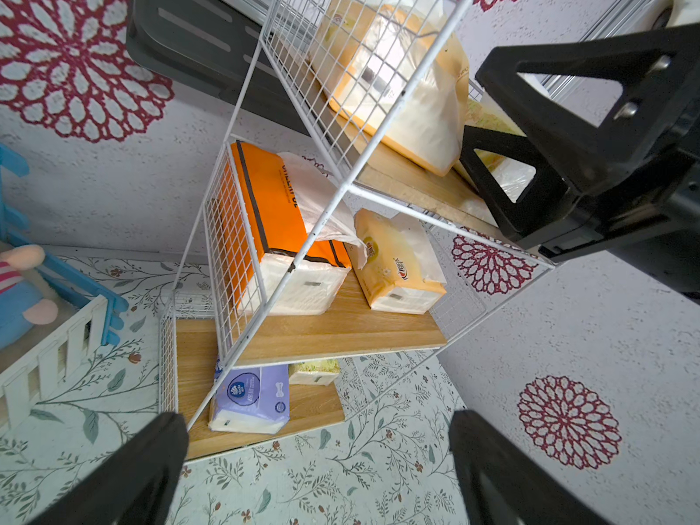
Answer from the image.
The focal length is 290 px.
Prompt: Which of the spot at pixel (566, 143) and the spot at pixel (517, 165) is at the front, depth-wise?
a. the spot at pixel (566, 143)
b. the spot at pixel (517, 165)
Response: a. the spot at pixel (566, 143)

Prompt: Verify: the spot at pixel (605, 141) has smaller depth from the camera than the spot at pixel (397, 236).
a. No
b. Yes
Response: b. Yes

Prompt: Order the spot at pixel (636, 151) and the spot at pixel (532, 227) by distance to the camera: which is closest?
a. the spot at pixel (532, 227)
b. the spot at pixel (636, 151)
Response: b. the spot at pixel (636, 151)

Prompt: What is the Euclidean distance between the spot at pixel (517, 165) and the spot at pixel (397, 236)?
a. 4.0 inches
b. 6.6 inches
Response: b. 6.6 inches

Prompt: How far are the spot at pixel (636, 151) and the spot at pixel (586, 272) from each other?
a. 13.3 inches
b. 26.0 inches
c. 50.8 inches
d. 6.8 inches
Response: b. 26.0 inches

